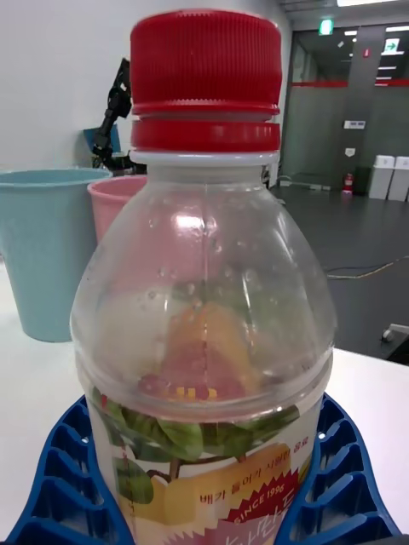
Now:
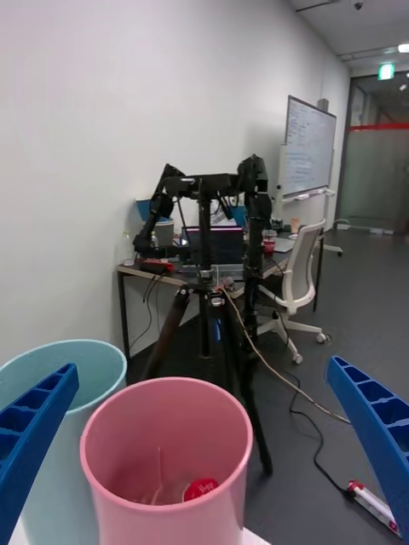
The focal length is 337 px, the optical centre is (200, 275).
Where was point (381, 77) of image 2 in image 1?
[321, 32]
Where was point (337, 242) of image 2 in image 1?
[281, 195]
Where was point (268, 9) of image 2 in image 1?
out of view
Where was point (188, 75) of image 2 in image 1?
out of view
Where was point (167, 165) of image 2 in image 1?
[123, 61]
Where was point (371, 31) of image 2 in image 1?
out of view
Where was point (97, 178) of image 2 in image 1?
[41, 101]
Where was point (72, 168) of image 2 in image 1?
[12, 85]
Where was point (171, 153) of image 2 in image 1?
hidden
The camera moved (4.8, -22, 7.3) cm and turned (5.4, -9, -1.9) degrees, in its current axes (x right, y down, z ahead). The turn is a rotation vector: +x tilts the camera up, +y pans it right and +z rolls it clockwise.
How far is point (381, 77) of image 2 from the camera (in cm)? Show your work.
Match in image 1: (321, 32)
Lens distortion: too large to triangulate
Depth ≈ 531.5 cm
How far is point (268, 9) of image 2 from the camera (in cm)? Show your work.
Match in image 1: out of view, so can't triangulate
Depth ≈ 301.8 cm
